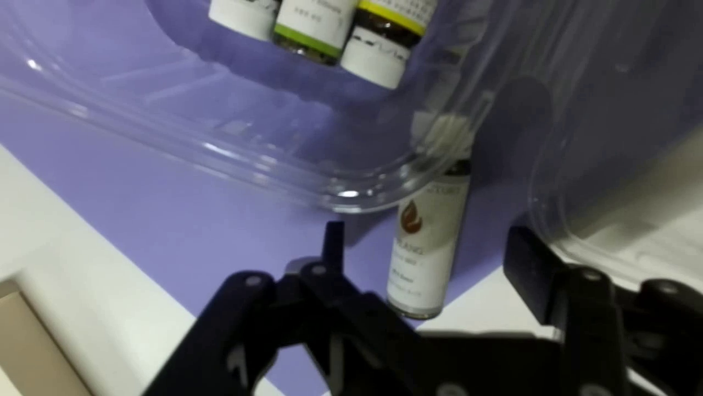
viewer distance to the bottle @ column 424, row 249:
16.0cm.
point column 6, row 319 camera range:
20.2cm.
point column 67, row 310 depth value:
21.2cm.
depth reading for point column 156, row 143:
17.6cm.
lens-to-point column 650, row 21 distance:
14.3cm.
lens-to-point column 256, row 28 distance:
13.8cm.
